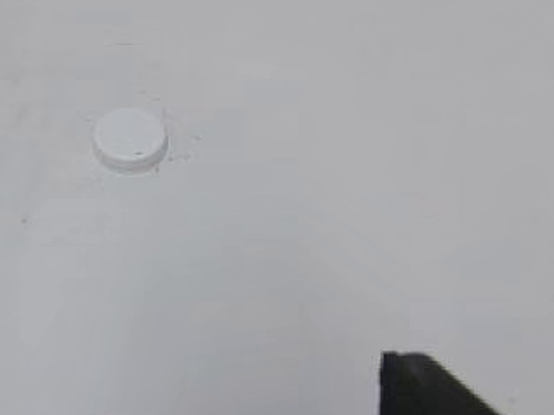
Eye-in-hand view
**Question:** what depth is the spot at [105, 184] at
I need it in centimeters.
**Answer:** It's roughly 46.2 cm from the lens.

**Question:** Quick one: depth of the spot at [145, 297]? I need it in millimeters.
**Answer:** It's roughly 419 mm from the lens.

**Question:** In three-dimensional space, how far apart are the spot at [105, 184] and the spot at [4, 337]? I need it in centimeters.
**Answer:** ~10.7 cm

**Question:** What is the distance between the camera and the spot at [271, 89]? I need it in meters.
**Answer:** It's 0.522 m away.

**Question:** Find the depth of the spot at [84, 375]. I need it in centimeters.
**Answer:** Somewhere near 38.7 cm.

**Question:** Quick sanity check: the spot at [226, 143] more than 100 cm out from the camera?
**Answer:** No

